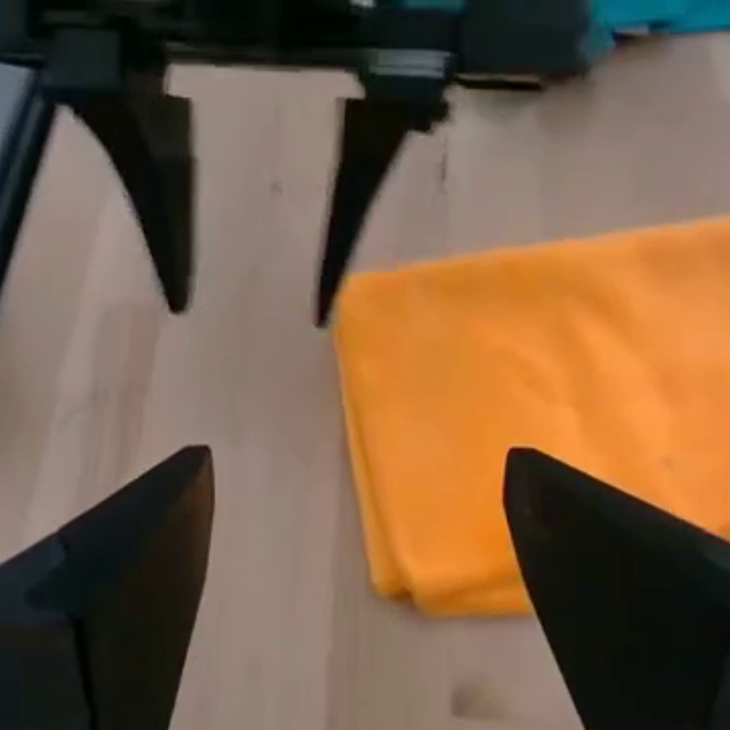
the orange towel at pixel 617,386 left/right of gripper:
right
axial distance tip to the orange towel at pixel 617,386:
6.4 inches
